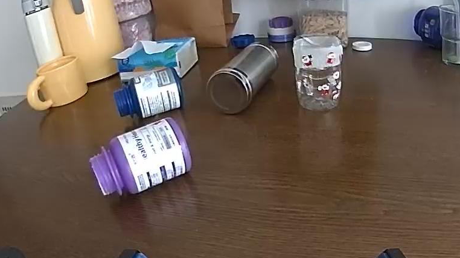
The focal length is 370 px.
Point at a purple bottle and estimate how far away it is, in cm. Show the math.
Pixel: (152, 154)
Edges: (130, 131), (151, 186)
Apparent size = √((151 − 130)² + (186 − 131)²) = 59 px
True size ≈ 6.0 cm
Depth = focal length × true size ÷ apparent size = 370 × 6.0 ÷ 59 = 37.6 cm
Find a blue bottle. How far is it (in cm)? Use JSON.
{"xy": [148, 94], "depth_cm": 50.3}
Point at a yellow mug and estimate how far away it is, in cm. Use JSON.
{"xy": [61, 82], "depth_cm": 62.0}
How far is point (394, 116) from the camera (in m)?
0.469
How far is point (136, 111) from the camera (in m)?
0.513
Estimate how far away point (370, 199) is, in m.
0.339
